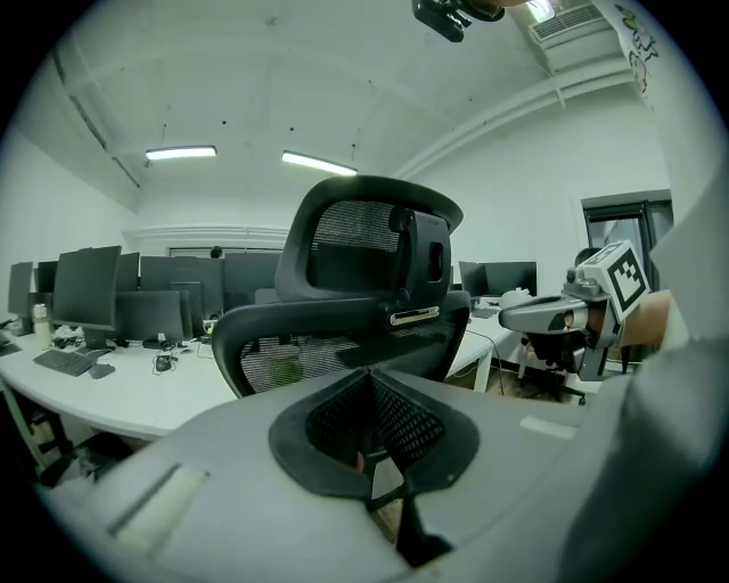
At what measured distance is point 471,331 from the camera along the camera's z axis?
0.860 meters

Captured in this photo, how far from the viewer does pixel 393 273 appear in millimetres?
240

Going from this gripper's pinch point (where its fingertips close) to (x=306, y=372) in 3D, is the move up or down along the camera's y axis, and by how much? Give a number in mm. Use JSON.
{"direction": "down", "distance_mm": 68}

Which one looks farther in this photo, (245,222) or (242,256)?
(245,222)

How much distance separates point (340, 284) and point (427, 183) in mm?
2793

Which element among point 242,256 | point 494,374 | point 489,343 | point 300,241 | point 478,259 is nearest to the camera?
point 300,241

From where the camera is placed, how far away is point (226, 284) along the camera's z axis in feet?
2.769

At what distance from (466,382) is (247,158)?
417.1cm

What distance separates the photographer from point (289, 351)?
7.94 inches

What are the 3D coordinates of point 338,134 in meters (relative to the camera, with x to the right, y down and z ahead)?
(-0.407, -2.296, 2.046)

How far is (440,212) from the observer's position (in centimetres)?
23.0

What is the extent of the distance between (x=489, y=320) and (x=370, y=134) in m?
2.857

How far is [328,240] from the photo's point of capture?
0.712 ft

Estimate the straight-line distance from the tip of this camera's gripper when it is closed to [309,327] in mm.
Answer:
108

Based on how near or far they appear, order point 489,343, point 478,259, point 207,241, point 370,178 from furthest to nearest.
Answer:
point 207,241
point 478,259
point 489,343
point 370,178

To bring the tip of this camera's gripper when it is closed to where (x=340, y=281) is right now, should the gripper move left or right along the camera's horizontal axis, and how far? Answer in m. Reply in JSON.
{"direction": "left", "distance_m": 0.044}

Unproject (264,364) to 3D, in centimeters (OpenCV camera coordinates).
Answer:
(-13.1, 10.0, 19.4)

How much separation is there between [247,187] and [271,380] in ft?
11.180

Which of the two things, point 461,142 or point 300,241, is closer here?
point 300,241

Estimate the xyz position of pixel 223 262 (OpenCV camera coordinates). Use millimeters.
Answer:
(-822, -151, 823)

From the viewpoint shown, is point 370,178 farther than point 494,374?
No

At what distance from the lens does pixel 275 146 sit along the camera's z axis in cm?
200.5

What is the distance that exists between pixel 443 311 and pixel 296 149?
323.8 cm

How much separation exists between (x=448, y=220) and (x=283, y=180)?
340.1cm

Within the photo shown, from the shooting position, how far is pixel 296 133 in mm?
1911

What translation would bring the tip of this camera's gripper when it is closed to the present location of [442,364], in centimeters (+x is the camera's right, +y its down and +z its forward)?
(19.3, 14.9, 30.0)

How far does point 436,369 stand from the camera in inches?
16.03
